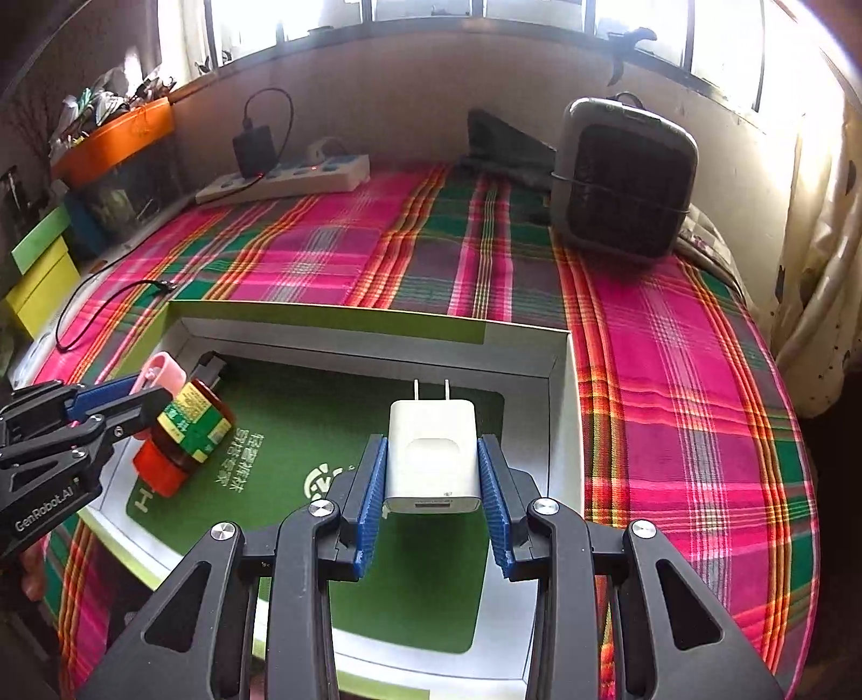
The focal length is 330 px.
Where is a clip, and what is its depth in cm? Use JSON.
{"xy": [161, 372], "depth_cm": 12.9}
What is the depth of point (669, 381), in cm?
16.4
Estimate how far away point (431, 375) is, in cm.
16.3
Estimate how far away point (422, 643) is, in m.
0.091
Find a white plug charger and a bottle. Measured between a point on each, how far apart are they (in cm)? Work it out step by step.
White plug charger: at (433, 455), depth ≈ 11.2 cm
Bottle: at (186, 430), depth ≈ 11.7 cm
Offset in the image plane ≈ 11.0 cm
Depth offset = 11.7 - 11.2 = 0.5 cm
Distance = √(offset in the image plane² + depth offset²) = √(11.0² + 0.5²) = 11.0 cm
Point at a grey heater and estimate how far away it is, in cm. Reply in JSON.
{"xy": [622, 178], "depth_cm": 18.8}
